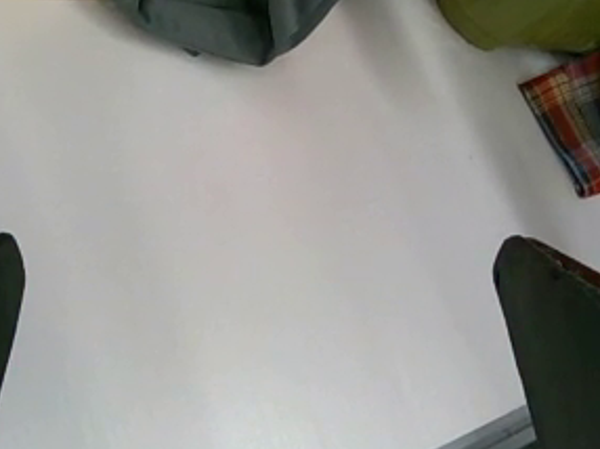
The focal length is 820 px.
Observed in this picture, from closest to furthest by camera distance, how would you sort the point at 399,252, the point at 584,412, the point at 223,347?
1. the point at 584,412
2. the point at 223,347
3. the point at 399,252

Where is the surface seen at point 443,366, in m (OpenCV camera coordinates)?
(0.097, 0.095, 0.570)

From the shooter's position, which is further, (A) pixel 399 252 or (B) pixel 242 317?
(A) pixel 399 252

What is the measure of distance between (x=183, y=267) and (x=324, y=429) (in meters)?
0.128

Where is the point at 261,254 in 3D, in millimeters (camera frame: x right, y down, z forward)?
(-25, 18, 518)

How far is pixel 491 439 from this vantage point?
57.2cm

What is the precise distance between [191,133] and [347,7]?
20.3 cm

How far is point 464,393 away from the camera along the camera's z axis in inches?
22.48

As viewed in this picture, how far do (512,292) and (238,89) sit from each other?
42.8cm

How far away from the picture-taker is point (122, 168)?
1.590 ft

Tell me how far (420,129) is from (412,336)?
172 millimetres

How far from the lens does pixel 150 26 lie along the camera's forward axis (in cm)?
50.5

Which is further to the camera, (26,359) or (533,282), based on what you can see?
(26,359)

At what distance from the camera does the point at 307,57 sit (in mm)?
602

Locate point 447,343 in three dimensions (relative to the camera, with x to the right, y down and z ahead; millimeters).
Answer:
(102, 81, 579)

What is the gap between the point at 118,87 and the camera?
503 millimetres

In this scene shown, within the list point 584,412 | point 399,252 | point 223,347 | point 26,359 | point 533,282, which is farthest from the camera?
point 399,252

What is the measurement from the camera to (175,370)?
46.0 cm

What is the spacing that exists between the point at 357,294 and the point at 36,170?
22.2cm

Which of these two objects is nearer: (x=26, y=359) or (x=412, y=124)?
(x=26, y=359)

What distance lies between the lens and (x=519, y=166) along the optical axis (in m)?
0.696

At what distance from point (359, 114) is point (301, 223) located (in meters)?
0.115

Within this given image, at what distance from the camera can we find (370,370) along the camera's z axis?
534mm
